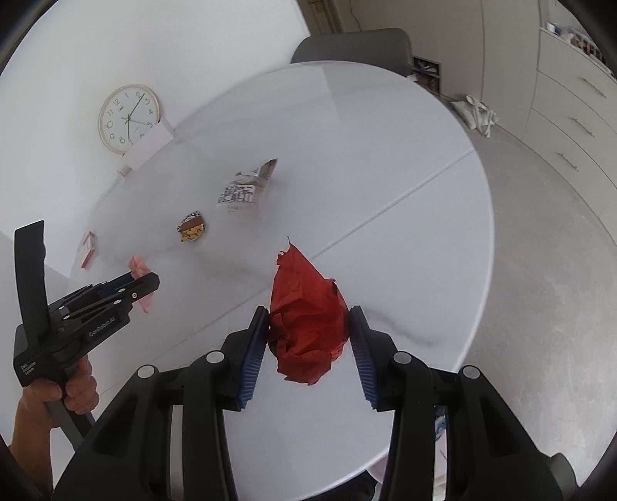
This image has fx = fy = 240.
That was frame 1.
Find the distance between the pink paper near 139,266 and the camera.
Approx. 0.200 m

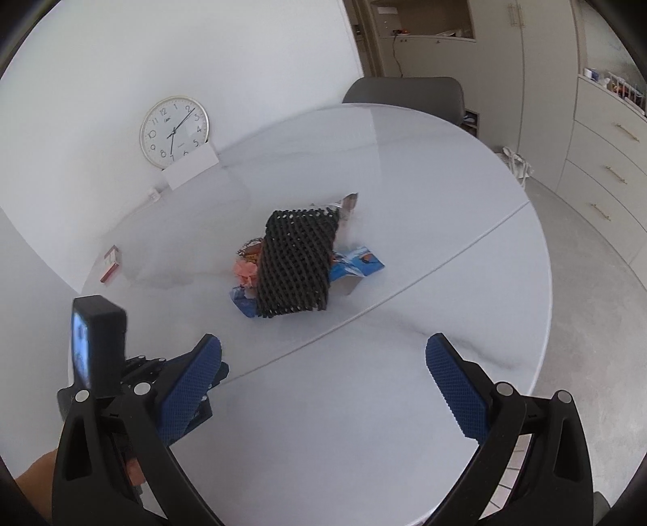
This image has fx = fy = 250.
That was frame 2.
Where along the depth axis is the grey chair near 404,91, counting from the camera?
Approx. 0.671 m

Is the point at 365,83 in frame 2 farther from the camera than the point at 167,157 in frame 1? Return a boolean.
True

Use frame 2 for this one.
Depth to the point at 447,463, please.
Approx. 0.159 m

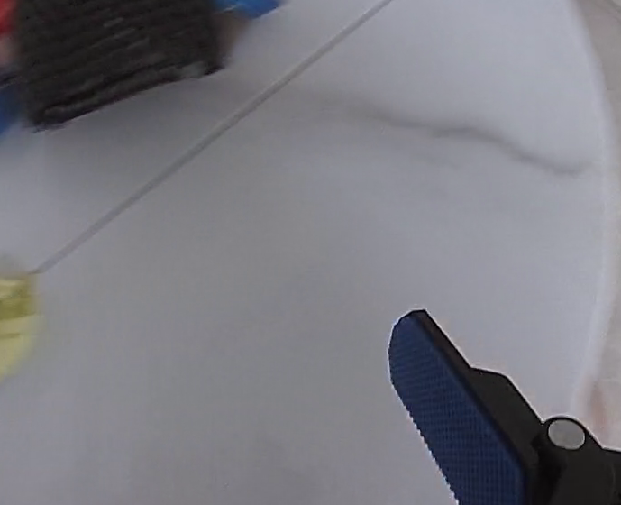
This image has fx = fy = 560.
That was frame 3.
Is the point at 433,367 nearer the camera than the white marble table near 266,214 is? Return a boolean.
True

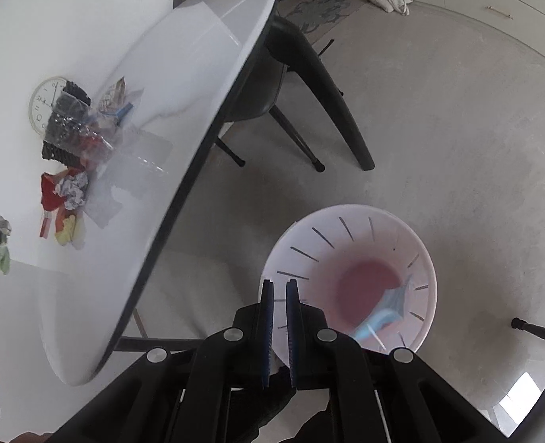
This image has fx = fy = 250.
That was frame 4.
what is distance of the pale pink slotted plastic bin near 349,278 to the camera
Approx. 0.502 m

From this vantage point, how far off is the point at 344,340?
Approx. 0.076 m

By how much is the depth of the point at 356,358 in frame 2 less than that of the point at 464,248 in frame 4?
0.373 m

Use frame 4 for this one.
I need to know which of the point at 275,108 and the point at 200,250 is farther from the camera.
The point at 200,250

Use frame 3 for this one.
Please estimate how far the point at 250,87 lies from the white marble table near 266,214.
Approx. 0.074 m

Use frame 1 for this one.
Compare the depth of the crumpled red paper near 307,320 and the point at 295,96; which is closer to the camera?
The crumpled red paper near 307,320

